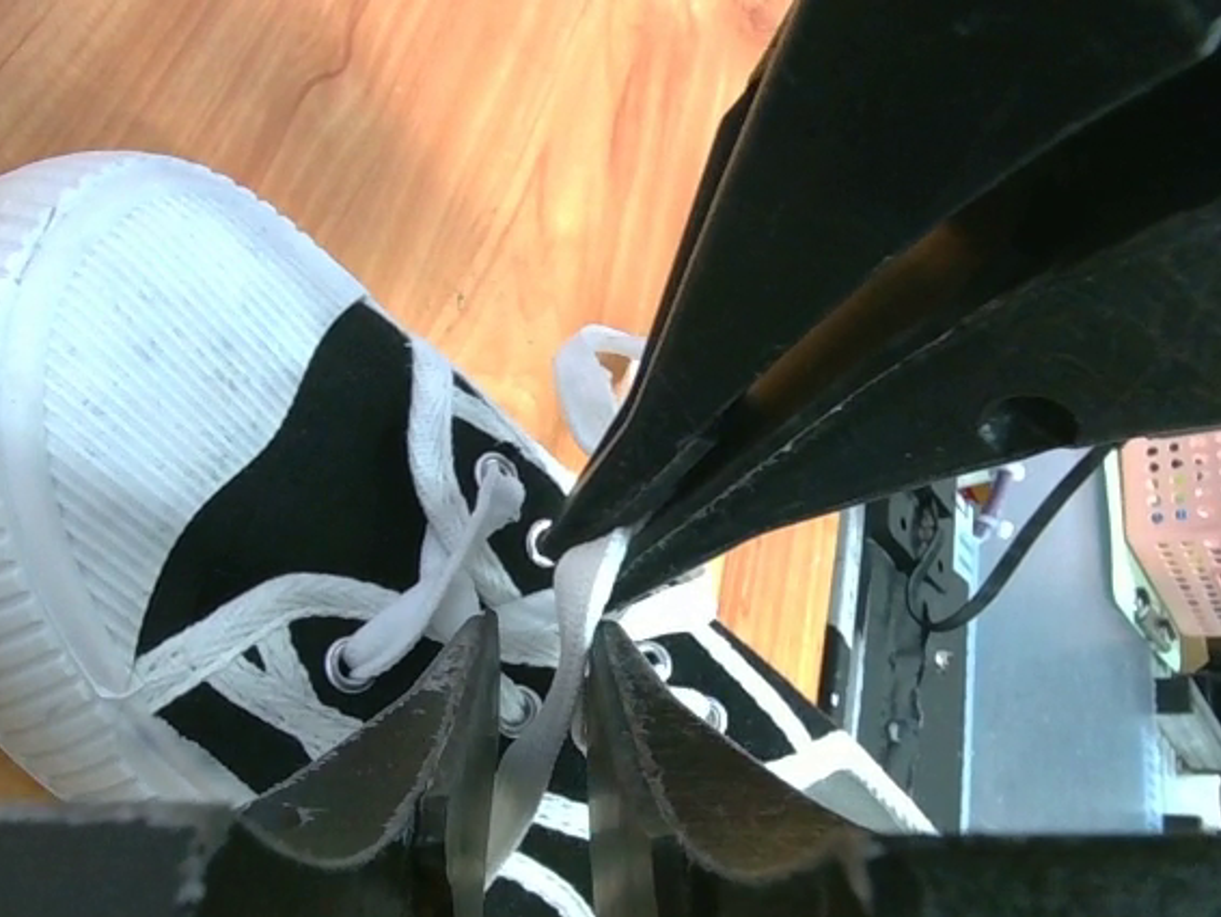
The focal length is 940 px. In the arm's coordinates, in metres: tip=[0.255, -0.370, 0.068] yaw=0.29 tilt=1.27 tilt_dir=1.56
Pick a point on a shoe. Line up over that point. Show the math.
Shoe: pixel (208, 497)
Where the gripper would land: (335, 663)
Gap right in the image: about -0.050 m
Gap up in the image: about 0.016 m
Image right, in the arm's axes = (cos(yaw), sin(yaw)) = (cos(0.29), sin(0.29)) = (0.958, 0.286)
Image up, in the arm's axes = (-sin(yaw), cos(yaw)) = (-0.286, 0.958)
Move = gap right * image right + gap up * image up = -0.050 * (0.958, 0.286) + 0.016 * (-0.286, 0.958) = (-0.052, 0.001) m
New position = tip + move = (0.255, -0.370) + (-0.052, 0.001) = (0.203, -0.369) m
Distance to move = sqrt((-0.052)^2 + 0.001^2) = 0.052 m
Lined up before the move (within 0.02 m)? 0.052 >= 0.02, so no
